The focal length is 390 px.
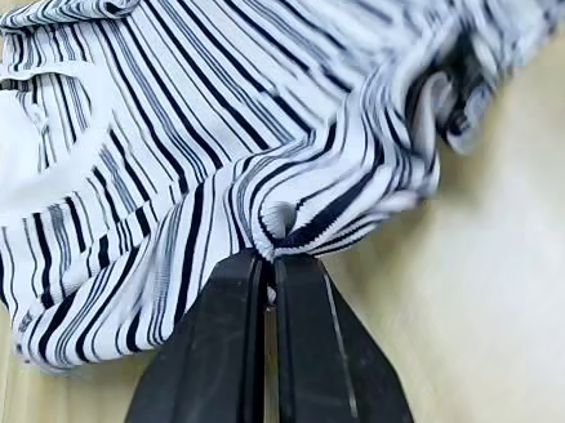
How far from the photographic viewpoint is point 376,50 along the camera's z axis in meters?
0.162

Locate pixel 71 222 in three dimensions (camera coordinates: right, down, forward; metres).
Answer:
(-0.100, 0.005, 0.184)

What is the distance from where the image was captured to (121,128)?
0.686 ft

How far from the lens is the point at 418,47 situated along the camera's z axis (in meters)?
0.124

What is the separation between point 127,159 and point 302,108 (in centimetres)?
9.4

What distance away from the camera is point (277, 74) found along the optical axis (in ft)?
0.600

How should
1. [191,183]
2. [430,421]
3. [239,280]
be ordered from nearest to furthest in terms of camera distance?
[239,280] → [430,421] → [191,183]

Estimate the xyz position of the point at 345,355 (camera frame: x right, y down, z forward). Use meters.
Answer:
(0.010, 0.022, 0.059)

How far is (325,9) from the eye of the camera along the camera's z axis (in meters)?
0.188

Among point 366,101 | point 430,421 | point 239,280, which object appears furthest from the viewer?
point 366,101

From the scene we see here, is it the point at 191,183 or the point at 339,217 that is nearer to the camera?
the point at 339,217

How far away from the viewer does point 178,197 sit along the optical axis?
17.0 cm

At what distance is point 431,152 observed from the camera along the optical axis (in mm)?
111

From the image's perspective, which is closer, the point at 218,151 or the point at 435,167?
the point at 435,167

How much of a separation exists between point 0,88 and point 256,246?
0.962 feet

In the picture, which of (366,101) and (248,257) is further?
(366,101)

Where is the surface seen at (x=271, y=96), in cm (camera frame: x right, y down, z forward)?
(-0.5, -5.1, 17.8)

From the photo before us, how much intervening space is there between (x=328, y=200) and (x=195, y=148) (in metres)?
0.097

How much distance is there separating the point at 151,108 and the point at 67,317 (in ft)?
0.369

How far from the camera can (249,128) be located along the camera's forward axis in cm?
17.3

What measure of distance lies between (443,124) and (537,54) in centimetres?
4.1

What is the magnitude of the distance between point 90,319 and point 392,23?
0.545 ft

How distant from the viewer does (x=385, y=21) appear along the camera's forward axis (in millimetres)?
169
